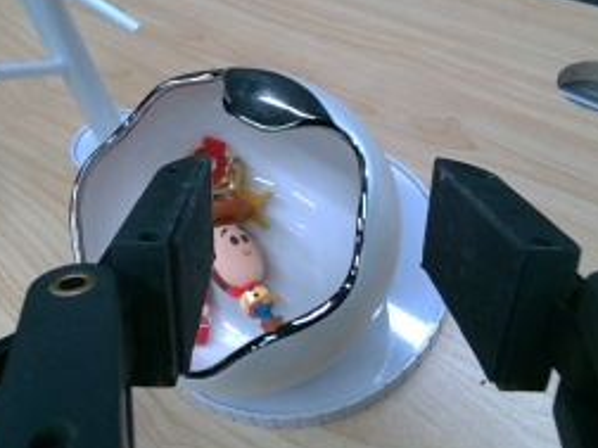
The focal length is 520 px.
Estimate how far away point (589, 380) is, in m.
0.069
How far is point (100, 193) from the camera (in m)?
0.229
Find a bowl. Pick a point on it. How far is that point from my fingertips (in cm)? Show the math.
Where the fingertips would meet: pixel (319, 219), depth ≈ 11.2 cm
Bowl: pixel (302, 169), depth ≈ 25.3 cm
Forward = object depth − fingertip depth = 25.3 − 11.2 = 14.1 cm
Right of the fingertips ≈ 0.3 cm
Down from the fingertips ≈ -1.4 cm
Straight-line distance = √(forward² + right² + down²) = √(14.1² + 0.3² + (-1.4)²) = 14.2 cm
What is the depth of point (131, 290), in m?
0.076
